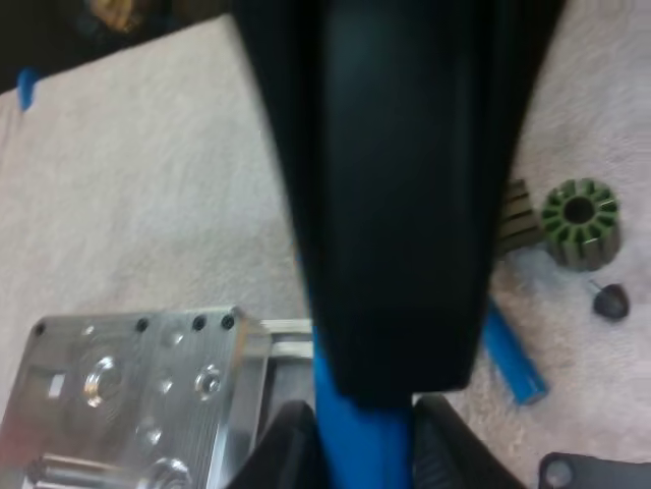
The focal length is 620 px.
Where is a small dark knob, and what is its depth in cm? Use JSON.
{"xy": [610, 297], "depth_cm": 33.7}
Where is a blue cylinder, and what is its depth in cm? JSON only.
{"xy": [356, 448], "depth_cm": 9.2}
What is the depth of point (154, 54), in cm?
63.1
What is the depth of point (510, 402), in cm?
35.1
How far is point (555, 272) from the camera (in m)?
0.370
